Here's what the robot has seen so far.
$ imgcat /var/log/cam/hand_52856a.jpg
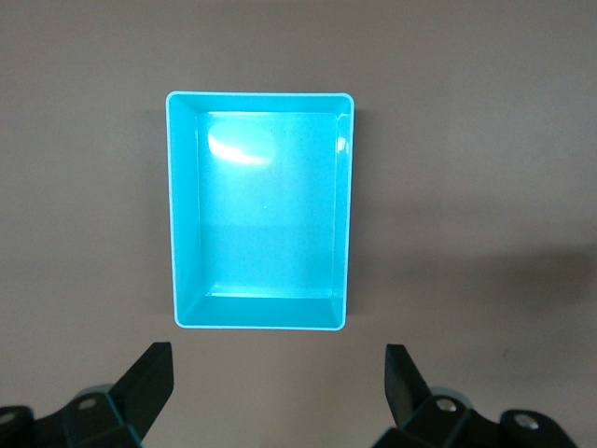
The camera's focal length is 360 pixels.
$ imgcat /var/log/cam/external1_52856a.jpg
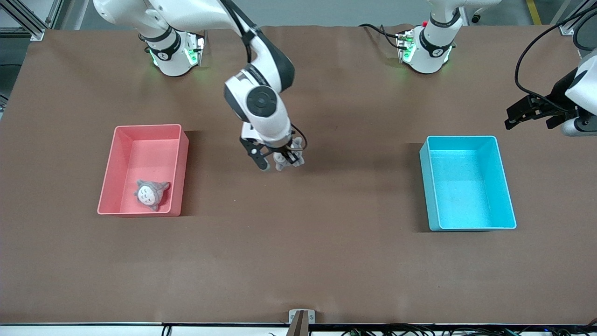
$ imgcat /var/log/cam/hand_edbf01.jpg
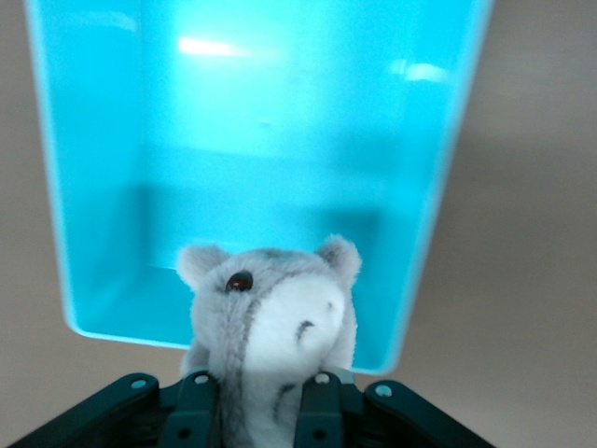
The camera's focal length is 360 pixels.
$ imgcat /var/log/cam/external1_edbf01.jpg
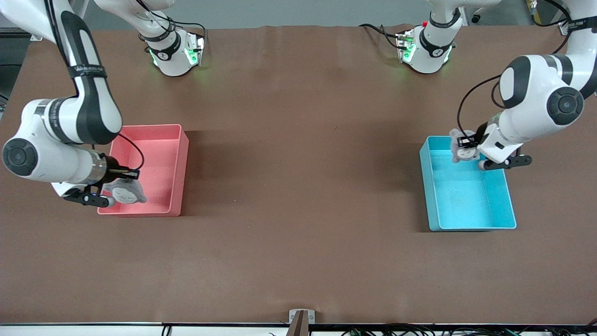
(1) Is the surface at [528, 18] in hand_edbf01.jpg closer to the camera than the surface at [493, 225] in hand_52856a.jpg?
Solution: yes
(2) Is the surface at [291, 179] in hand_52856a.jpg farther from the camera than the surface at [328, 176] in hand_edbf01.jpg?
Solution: yes
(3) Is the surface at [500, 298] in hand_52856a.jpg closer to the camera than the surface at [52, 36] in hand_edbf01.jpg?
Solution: no
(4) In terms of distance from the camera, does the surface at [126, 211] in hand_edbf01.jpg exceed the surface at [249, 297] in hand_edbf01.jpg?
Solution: yes
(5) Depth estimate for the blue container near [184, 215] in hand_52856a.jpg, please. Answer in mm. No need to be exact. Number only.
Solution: 523
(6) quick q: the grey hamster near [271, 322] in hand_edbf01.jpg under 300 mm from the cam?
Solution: yes
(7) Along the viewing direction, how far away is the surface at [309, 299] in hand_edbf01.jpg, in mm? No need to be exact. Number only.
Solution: 123
